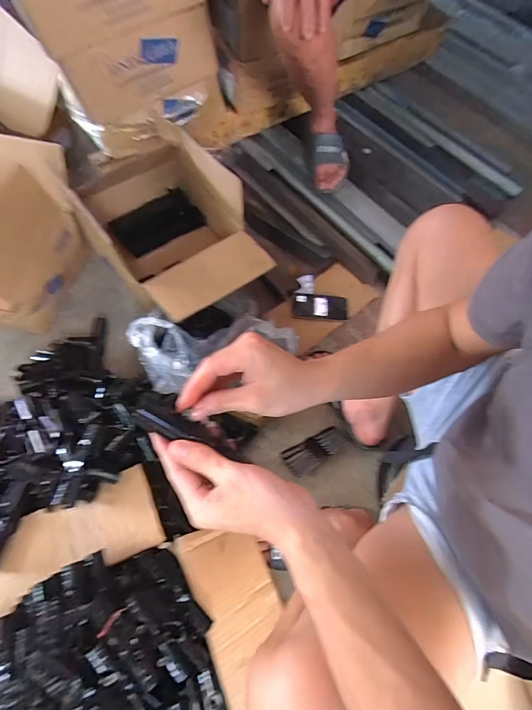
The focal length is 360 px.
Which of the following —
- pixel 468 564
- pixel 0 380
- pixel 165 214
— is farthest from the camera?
pixel 165 214

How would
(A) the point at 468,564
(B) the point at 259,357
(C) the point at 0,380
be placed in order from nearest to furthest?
1. (B) the point at 259,357
2. (A) the point at 468,564
3. (C) the point at 0,380

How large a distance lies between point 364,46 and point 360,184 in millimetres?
376

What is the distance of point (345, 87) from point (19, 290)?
109.6 cm

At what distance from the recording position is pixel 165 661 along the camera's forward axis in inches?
18.77

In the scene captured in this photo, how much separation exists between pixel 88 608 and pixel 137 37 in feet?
3.226

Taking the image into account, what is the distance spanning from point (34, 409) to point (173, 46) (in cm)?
78.9

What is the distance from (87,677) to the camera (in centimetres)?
43.0

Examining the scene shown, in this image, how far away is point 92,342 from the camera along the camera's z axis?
0.832m

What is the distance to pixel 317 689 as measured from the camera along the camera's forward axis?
297 millimetres

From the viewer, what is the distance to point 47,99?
104.8 cm

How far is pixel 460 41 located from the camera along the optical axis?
1.332 m

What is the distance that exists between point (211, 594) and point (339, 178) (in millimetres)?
981

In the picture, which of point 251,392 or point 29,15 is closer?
point 251,392

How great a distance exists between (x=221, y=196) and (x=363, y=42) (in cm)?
64.3

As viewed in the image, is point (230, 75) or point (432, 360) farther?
point (230, 75)

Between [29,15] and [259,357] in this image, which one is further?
[29,15]

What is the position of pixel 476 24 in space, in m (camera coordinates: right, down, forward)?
(0.798, -1.250, 1.360)

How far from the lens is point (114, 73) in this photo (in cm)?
75.3

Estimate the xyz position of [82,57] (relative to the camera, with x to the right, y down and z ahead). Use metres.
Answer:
(-0.363, -0.589, 0.710)

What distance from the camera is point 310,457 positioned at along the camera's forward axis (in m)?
0.754

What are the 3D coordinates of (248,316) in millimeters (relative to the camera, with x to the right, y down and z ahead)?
(-39, -84, 793)

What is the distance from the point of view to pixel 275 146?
1.084 metres
